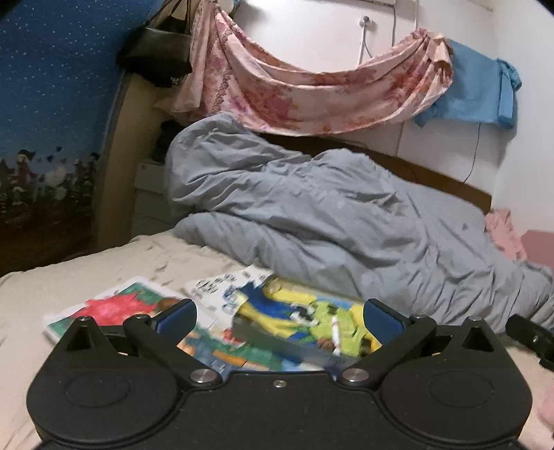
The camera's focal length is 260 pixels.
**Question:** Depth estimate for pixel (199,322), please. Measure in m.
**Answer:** Close to 0.388 m.

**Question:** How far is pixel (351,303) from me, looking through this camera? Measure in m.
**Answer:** Somewhere near 0.574 m.

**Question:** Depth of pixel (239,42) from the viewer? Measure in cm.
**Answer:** Estimated at 106.6 cm.

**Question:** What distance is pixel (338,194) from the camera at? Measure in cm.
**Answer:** Somewhere near 72.7 cm.

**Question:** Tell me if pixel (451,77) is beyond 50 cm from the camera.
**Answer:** yes

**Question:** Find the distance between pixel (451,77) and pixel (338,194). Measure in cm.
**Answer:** I'd say 120.9 cm.

